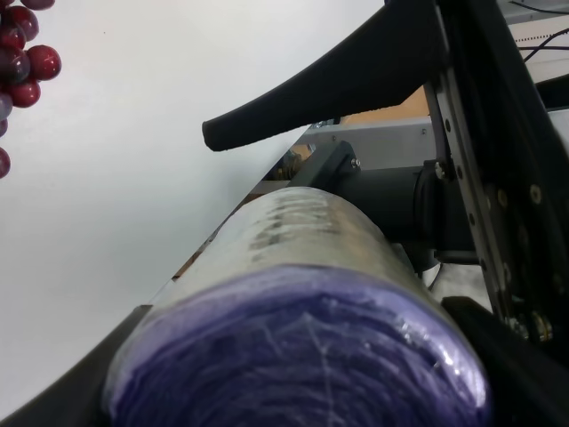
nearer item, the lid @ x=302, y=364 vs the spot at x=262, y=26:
The lid @ x=302, y=364
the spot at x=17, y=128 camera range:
325 millimetres
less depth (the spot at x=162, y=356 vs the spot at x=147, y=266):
The spot at x=162, y=356
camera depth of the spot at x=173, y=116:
424 millimetres
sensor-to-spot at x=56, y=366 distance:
350 millimetres
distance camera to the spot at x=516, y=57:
103 millimetres
